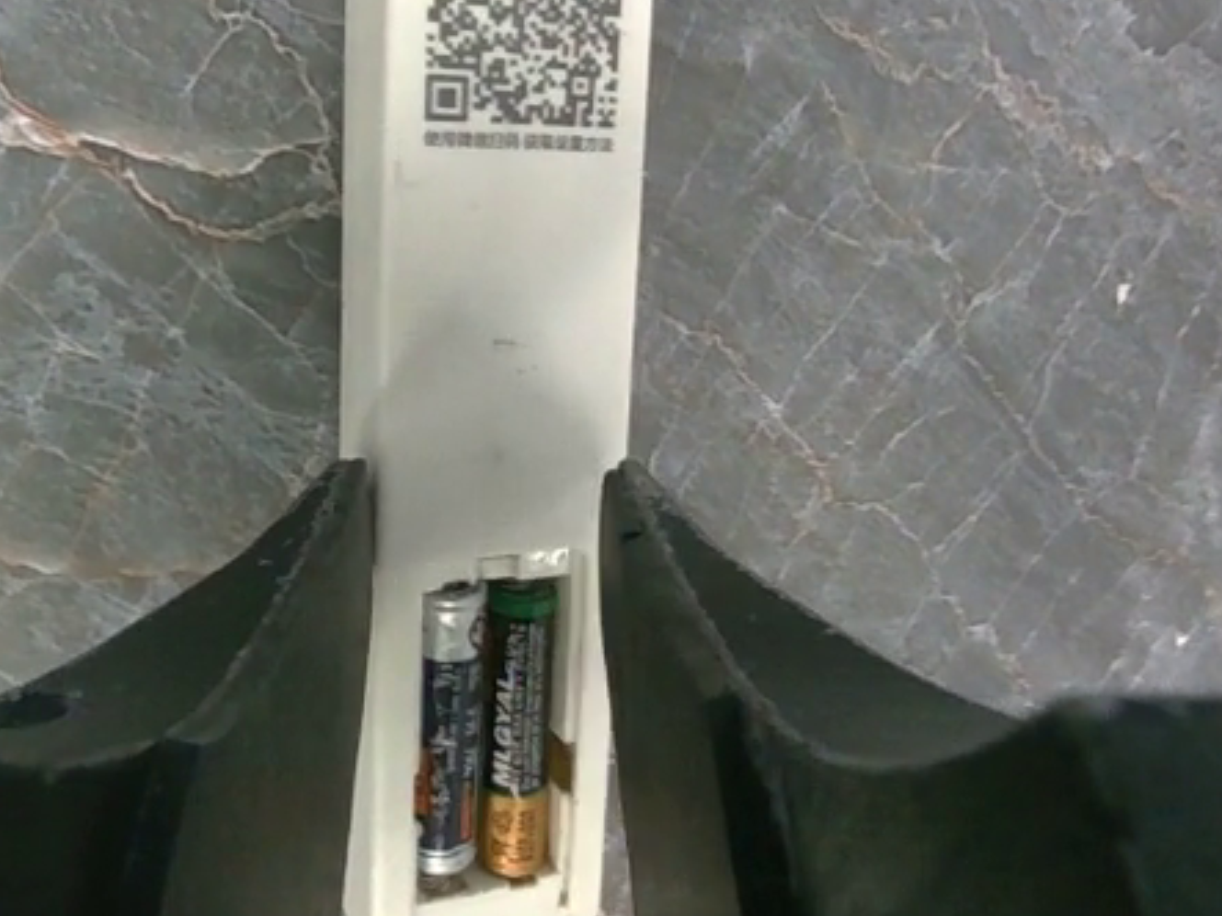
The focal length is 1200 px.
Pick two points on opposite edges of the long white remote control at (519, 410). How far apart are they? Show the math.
Physical span ≈ 3.7 cm
Endpoints: (344, 406), (628, 414)
Span in pixels = sqrt((628 - 344)^2 + (414 - 406)^2) = 284 px
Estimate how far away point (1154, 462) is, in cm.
23.0
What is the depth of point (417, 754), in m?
0.159
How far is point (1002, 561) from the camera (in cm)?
21.9
